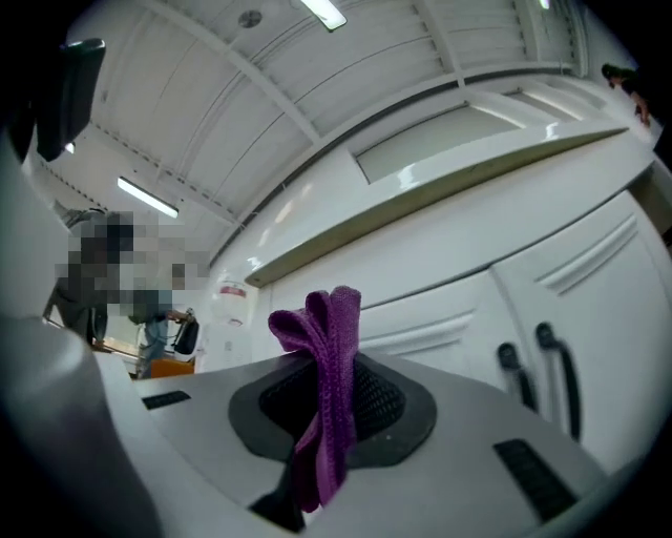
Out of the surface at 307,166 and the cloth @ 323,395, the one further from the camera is the surface at 307,166.
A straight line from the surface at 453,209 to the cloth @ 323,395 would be 8.1 in long.
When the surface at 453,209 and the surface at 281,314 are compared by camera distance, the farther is the surface at 453,209.
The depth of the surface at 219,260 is 108.3 in.
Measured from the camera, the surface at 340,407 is 3.0 in away.
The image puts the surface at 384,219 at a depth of 7.1 in.
